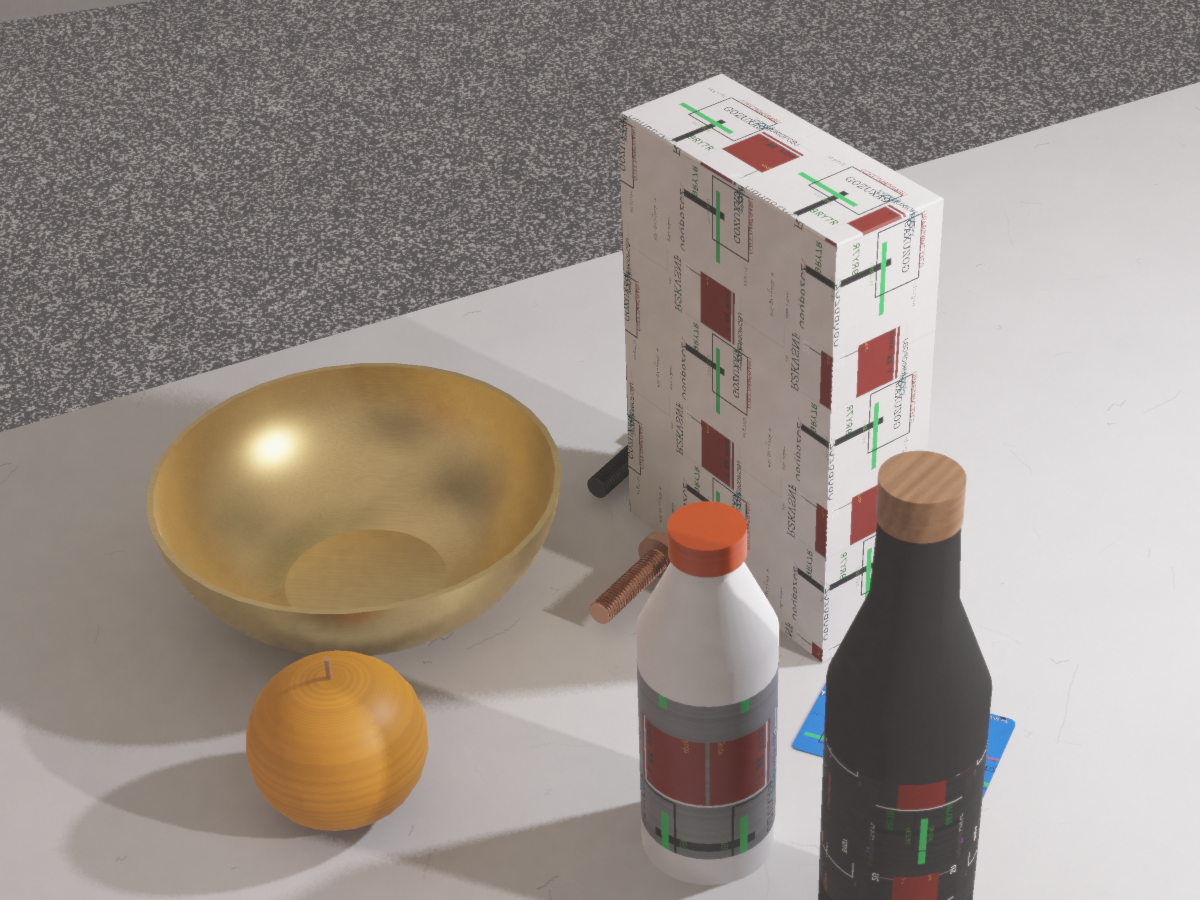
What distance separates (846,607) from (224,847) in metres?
0.29

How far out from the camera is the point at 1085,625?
3.567 ft

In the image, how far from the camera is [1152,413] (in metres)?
1.22

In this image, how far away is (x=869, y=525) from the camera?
1.04 m

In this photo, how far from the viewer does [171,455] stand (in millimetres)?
1110

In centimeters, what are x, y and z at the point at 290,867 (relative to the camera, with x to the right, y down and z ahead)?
(-12.9, 17.3, 98.0)

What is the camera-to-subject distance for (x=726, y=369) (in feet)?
3.42

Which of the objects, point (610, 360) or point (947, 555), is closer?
point (947, 555)

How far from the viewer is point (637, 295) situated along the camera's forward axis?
1080 millimetres

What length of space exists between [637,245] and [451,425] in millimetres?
156

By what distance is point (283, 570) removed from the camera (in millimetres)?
1130

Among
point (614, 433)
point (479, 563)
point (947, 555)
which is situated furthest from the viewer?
point (614, 433)

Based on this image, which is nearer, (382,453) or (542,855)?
(542,855)

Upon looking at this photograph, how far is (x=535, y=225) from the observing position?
2.69 m

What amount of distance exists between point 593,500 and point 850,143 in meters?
1.72

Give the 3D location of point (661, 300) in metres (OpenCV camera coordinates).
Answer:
(0.028, -0.067, 1.064)

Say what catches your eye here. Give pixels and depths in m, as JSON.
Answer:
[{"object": "bolt", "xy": [633, 578], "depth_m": 1.099}, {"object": "bottle", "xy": [907, 706], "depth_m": 0.829}]

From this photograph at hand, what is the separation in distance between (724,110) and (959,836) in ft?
1.12
